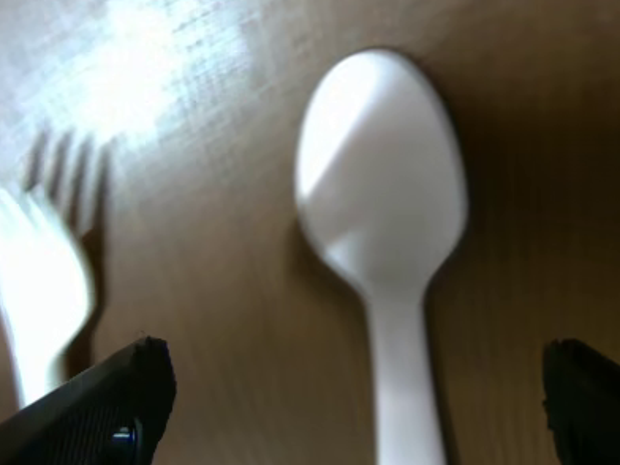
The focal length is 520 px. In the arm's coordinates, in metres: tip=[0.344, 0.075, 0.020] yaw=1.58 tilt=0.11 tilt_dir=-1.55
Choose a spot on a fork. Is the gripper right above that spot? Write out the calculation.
Fork: at (43, 241)
Going straight down, the gripper lands at: (362, 267)
Gap right in the picture ≈ -0.083 m
Gap up in the picture ≈ 0.000 m
Picture right, in the arm's axes = (cos(yaw), sin(yaw)) = (cos(1.58), sin(1.58)) = (-0.009, 1.000)
Picture up, in the arm's axes = (-sin(yaw), cos(yaw)) = (-1.000, -0.009)
Move = gap right × picture right + gap up × picture up = -0.083 × (-0.009, 1.000) + 0.000 × (-1.000, -0.009) = (0.001, -0.083) m
New position = tip + move = (0.344, 0.075) + (0.001, -0.083) = (0.345, -0.008) m
Distance to move = √(0.001² + (-0.083)²) = 0.083 m
Lined up (within 0.02 m)? 0.083 ≥ 0.02, so no
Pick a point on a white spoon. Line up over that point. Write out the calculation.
White spoon: at (381, 195)
Going straight down, the gripper lands at: (362, 267)
Gap right in the picture ≈ 0.004 m
Gap up in the picture ≈ 0.020 m
Picture right, in the arm's axes = (cos(yaw), sin(yaw)) = (cos(1.58), sin(1.58)) = (-0.009, 1.000)
Picture up, in the arm's axes = (-sin(yaw), cos(yaw)) = (-1.000, -0.009)
Move = gap right × picture right + gap up × picture up = 0.004 × (-0.009, 1.000) + 0.020 × (-1.000, -0.009) = (-0.020, 0.004) m
New position = tip + move = (0.344, 0.075) + (-0.020, 0.004) = (0.324, 0.079) m
Distance to move = √((-0.020)² + 0.004²) = 0.02040 m
Lined up already (within 0.02 m)? 0.02040 ≥ 0.02, so no
